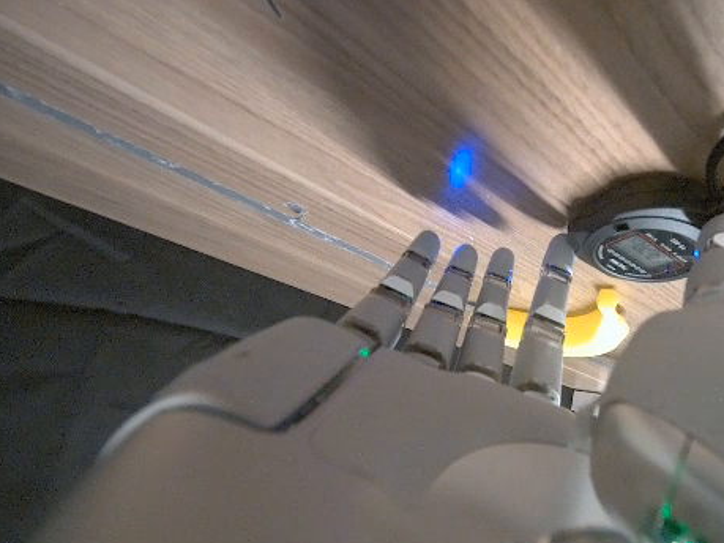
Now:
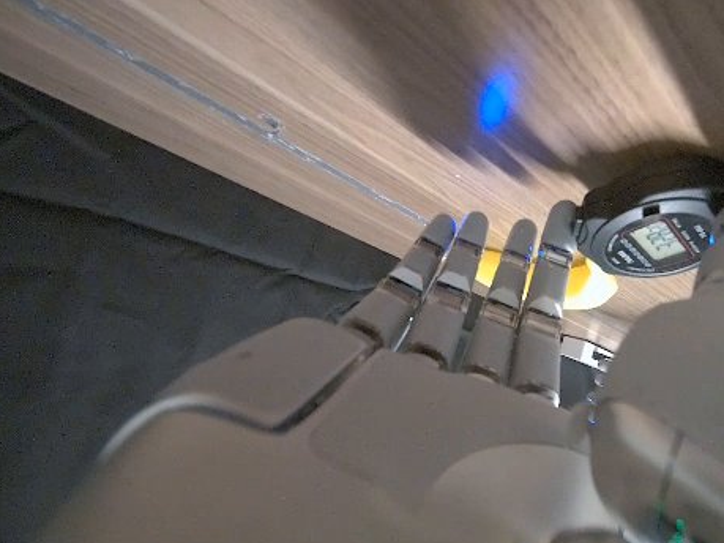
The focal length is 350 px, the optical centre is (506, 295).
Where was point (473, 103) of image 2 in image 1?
[489, 171]
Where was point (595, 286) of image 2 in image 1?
[606, 331]
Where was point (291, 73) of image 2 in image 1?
[321, 164]
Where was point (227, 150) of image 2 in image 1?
[246, 240]
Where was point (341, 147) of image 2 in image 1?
[360, 224]
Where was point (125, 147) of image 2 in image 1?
[146, 248]
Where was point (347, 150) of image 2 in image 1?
[365, 227]
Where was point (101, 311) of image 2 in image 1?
[110, 410]
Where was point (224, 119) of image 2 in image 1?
[249, 211]
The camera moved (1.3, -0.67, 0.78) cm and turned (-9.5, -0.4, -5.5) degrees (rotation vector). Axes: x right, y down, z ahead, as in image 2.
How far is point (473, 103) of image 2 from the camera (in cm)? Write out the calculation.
In image 1: (489, 171)
Lens distortion: small, but non-square pixels can throw off triangulation
Depth by eye ~ 14.4 cm
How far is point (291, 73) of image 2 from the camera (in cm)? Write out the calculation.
In image 1: (321, 164)
Lens distortion: small, but non-square pixels can throw off triangulation
Depth by eye ~ 16.7 cm
